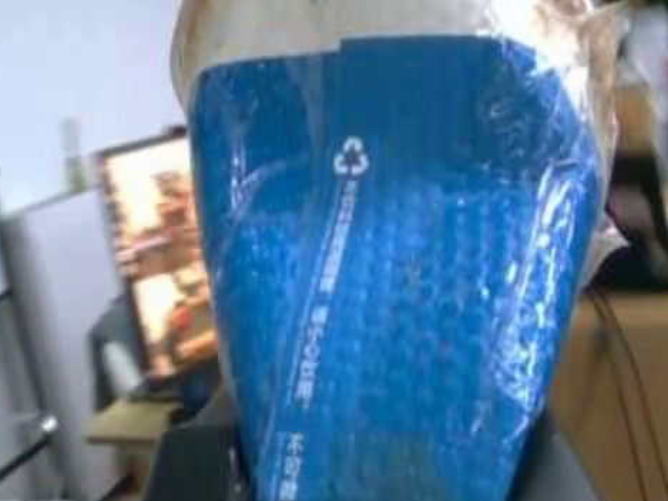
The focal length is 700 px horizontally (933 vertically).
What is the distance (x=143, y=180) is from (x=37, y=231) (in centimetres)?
160.5

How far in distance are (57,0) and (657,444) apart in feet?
8.678

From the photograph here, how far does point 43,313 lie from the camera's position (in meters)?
2.679

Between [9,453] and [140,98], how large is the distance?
4.878ft

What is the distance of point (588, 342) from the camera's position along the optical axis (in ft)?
4.853

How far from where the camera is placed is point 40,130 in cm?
286.0

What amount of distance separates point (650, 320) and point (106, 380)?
152.6cm

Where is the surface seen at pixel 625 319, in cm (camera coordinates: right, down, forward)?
(59.9, 11.0, 146.8)

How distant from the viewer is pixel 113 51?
3.265m

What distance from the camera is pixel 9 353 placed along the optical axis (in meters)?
2.743

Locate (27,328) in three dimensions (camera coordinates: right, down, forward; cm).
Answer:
(-124.2, 23.4, 271.6)

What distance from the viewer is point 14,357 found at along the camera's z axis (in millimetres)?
2763

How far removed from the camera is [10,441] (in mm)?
2477

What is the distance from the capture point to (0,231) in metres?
2.595
